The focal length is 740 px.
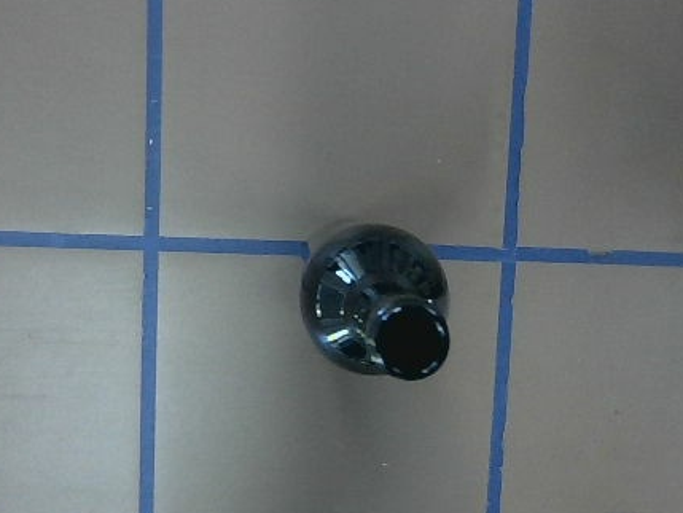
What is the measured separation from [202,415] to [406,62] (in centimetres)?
27.3

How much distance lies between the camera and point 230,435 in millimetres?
499

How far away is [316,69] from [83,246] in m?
0.193

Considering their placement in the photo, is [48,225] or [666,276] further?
[666,276]

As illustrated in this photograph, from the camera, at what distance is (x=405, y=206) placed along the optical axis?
49.8 cm

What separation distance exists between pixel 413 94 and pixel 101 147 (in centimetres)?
20.9

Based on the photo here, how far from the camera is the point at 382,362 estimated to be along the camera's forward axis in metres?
0.256

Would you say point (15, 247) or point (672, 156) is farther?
point (672, 156)

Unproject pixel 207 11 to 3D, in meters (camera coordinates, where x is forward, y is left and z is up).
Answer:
(0.478, 0.087, 0.159)

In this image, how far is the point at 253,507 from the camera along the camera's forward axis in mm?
504

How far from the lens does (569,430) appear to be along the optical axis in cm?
51.9

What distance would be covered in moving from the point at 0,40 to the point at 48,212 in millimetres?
114

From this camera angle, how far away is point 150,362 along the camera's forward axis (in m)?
0.491

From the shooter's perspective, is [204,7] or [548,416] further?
[548,416]

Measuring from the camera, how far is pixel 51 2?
470 mm

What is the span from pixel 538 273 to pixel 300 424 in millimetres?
194

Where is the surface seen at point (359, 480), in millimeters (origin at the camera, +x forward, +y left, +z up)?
(509, -12, -155)

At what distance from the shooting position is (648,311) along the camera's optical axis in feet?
1.697

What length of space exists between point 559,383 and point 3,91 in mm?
420

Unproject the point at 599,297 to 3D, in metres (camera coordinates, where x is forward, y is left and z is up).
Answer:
(0.514, -0.178, -0.028)

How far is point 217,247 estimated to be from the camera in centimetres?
48.9
